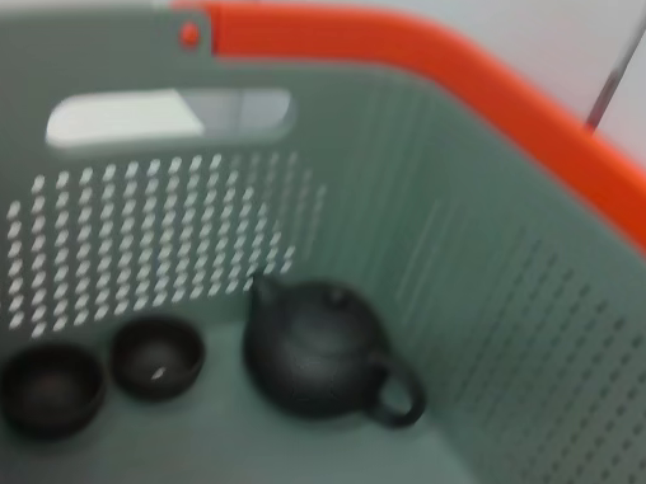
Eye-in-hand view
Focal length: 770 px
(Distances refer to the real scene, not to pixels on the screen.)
pixel column 562, row 144 ↔ pixel column 73, row 283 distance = 23.1 centimetres
pixel column 391, row 464-pixel column 562, row 144 closer to camera = Pixel column 562, row 144
line length pixel column 94, row 399 to pixel column 123, row 236 = 7.8 centimetres
camera-to-pixel column 73, row 283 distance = 36.7 centimetres
dist pixel column 589, row 22 to pixel column 33, row 255 = 27.7 centimetres
sensor-to-pixel column 94, row 399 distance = 37.1 centimetres
pixel column 33, row 255 depth value = 34.4 centimetres
